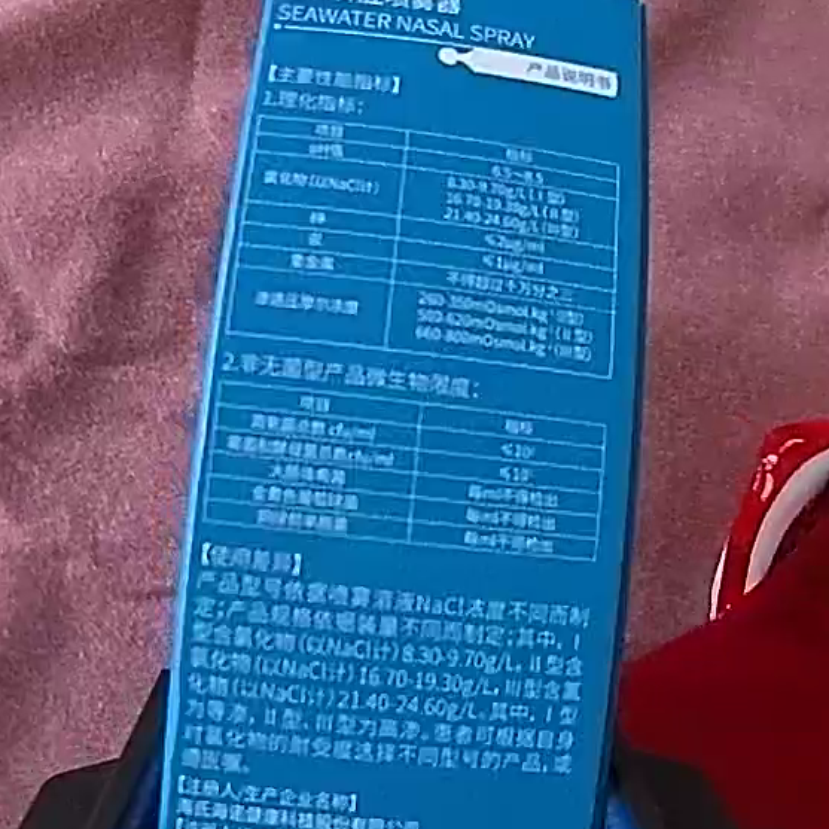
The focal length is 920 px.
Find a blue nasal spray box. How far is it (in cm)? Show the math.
Location: (423, 353)
Edge pixels: (177, 620), (614, 661)
Apparent size = √((614 − 177)² + (661 − 620)²) = 439 px
Physical size ≈ 4.4 cm
Depth = focal length × physical size / apparent size = 920 × 4.4 / 439 = 9.2 cm
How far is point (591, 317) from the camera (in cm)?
9.3
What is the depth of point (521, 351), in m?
0.092
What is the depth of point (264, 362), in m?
0.089
